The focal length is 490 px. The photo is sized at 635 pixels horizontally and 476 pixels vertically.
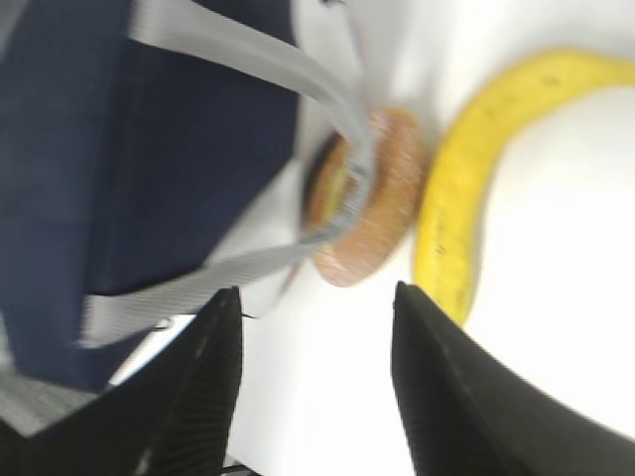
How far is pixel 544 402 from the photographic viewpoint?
0.237 feet

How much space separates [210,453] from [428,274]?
0.209m

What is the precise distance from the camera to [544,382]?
0.955 ft

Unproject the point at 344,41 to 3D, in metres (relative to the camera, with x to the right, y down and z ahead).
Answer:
(0.017, -0.126, 0.344)

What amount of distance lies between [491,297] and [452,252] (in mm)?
50

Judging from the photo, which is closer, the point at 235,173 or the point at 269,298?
the point at 235,173

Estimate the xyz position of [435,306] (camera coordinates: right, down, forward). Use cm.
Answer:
(2.5, 1.9, 10.5)

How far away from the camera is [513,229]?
296 mm

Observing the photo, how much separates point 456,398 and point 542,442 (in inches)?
0.57

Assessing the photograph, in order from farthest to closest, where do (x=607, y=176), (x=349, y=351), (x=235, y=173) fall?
(x=349, y=351)
(x=607, y=176)
(x=235, y=173)

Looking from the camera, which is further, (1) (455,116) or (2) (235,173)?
(1) (455,116)

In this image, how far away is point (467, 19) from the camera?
304mm

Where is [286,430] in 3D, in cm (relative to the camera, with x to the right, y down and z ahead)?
(-2.6, 16.2, 37.7)

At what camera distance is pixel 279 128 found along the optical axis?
0.222 meters

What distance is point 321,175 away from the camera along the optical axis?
0.937ft

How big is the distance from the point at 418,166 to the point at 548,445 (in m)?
0.236

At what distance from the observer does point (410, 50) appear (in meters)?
0.322

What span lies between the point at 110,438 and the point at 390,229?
9.06 inches

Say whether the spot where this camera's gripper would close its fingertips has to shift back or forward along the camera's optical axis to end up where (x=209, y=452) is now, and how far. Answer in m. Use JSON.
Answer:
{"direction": "back", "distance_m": 0.030}

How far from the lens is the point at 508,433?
2.49 inches

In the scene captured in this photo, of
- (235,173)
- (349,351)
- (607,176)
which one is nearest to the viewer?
(235,173)

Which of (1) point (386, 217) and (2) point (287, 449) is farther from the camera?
(2) point (287, 449)

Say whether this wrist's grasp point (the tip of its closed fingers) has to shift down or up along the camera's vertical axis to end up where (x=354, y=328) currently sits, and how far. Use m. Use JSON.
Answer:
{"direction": "down", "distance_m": 0.052}

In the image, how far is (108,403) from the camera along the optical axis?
0.073m

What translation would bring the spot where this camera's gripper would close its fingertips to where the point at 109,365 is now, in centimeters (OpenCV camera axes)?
(-7.6, 2.8, 5.8)

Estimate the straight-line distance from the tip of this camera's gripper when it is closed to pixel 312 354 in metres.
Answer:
0.254

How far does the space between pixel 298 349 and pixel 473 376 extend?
0.302m
